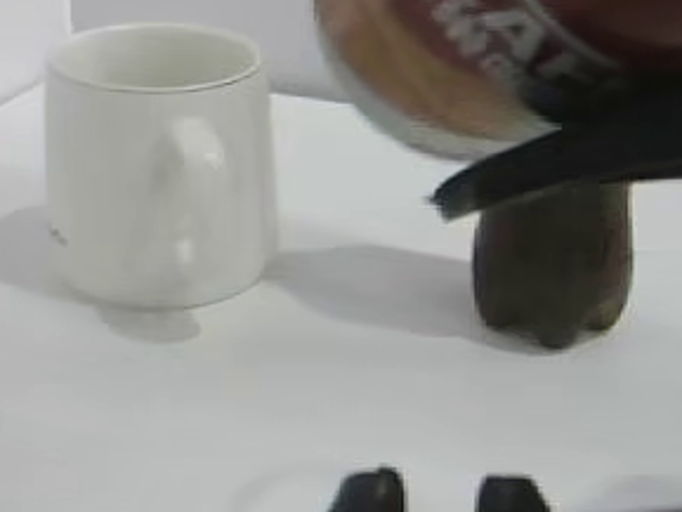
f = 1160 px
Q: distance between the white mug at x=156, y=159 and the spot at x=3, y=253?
That's roughly 10.1 cm.
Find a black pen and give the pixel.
This image doesn't seem to have a black pen in it.
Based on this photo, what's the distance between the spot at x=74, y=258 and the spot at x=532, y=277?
Estimated: 17.1 cm.
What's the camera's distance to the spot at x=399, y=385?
I'd estimate 40.2 cm.
